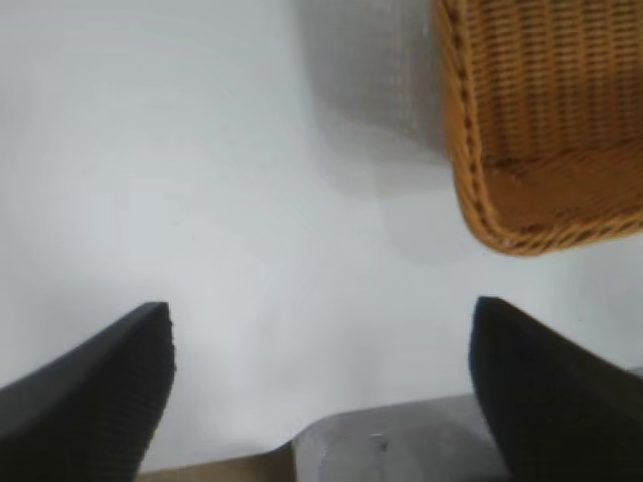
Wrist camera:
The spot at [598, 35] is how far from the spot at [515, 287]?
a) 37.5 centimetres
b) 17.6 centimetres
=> b
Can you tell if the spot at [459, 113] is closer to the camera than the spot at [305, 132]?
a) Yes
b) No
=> a
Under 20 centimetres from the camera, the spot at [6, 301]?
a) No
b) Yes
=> a
